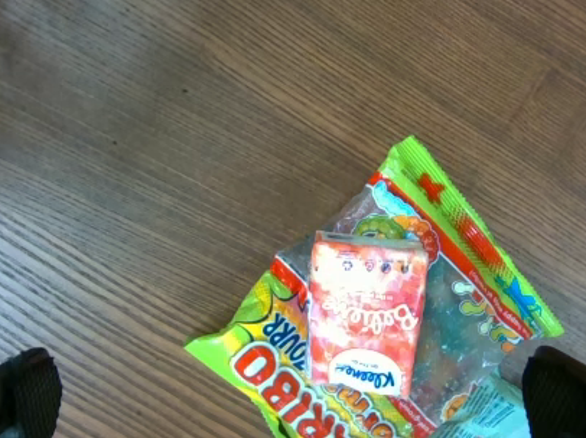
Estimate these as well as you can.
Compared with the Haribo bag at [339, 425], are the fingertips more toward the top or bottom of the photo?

top

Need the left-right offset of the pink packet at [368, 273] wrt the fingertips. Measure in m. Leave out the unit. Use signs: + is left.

-0.033

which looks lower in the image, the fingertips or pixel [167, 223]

the fingertips

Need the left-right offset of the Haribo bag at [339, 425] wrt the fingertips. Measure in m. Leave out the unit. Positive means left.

-0.025

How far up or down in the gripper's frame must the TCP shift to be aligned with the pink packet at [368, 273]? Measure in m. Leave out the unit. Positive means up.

-0.045

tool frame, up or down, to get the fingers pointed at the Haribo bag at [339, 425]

down

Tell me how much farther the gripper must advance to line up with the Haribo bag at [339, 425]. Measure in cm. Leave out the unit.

10.2

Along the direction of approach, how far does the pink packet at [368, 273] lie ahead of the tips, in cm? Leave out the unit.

10.3

